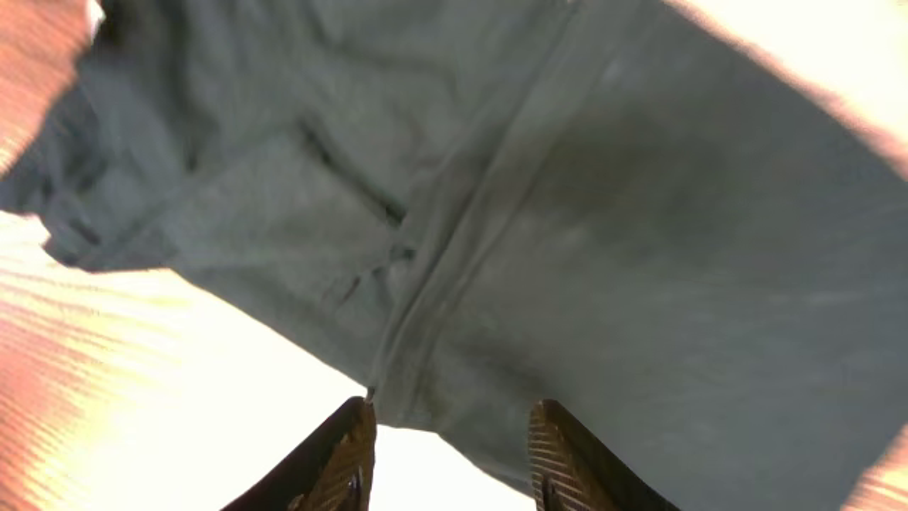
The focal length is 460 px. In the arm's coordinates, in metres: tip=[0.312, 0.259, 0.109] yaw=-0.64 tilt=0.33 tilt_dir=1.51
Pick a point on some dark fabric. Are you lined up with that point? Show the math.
Dark fabric: at (508, 192)
Spot straight below the gripper: (500, 290)
Gap right in the image: about 0.003 m
Gap up in the image: about 0.045 m
Image right, in the arm's axes = (cos(yaw), sin(yaw)) = (cos(-0.64), sin(-0.64)) = (0.802, -0.597)
Image up, in the arm's axes = (-sin(yaw), cos(yaw)) = (0.597, 0.802)
Move = gap right * image right + gap up * image up = 0.003 * (0.802, -0.597) + 0.045 * (0.597, 0.802) = (0.029, 0.034) m
Goal = tip + move = (0.312, 0.259) + (0.029, 0.034) = (0.341, 0.293) m
Distance to move = sqrt(0.029^2 + 0.034^2) = 0.045 m
Lined up (within 0.02 m)? 0.045 >= 0.02, so no
